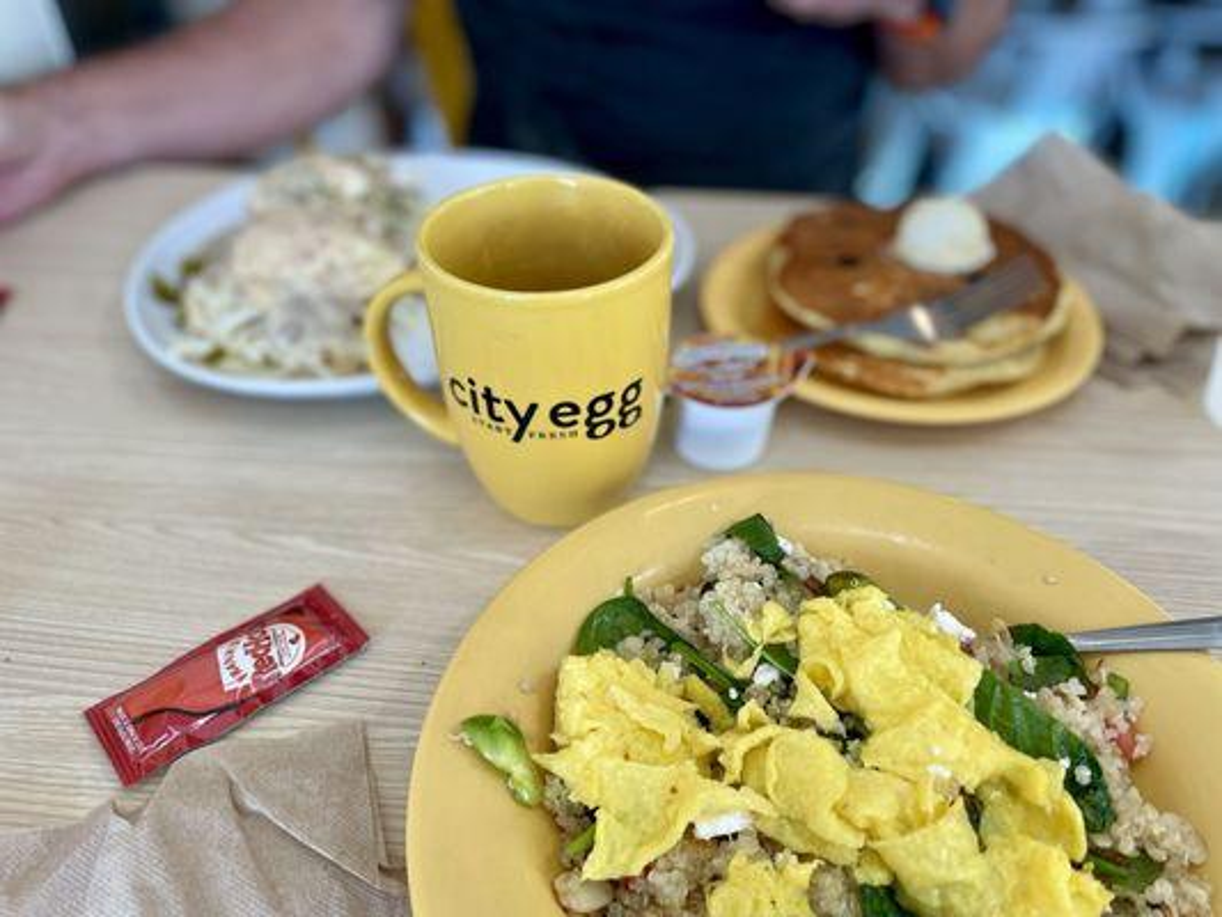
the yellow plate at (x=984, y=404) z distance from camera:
24 inches
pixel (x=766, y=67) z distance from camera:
36 inches
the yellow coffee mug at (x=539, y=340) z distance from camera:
20 inches
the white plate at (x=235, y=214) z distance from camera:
30 inches
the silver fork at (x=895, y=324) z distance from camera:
25 inches
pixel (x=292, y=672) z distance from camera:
21 inches
